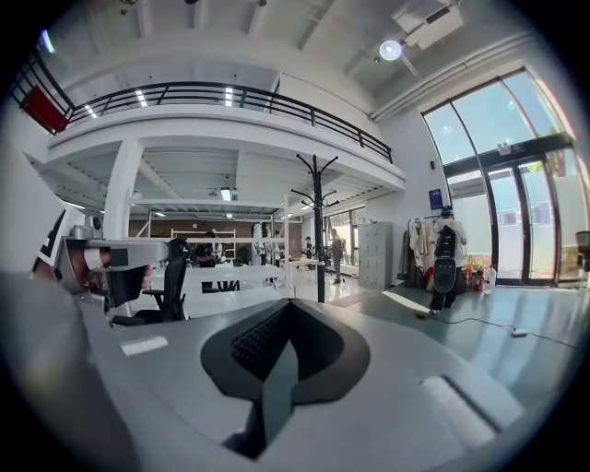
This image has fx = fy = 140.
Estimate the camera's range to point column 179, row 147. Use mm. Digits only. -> 1649
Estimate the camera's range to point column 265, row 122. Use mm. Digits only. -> 1480
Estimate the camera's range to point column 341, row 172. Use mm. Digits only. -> 2618
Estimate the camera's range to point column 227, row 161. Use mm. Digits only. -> 2301
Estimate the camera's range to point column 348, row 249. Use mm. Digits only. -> 4907
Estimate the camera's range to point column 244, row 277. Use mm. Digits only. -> 1472
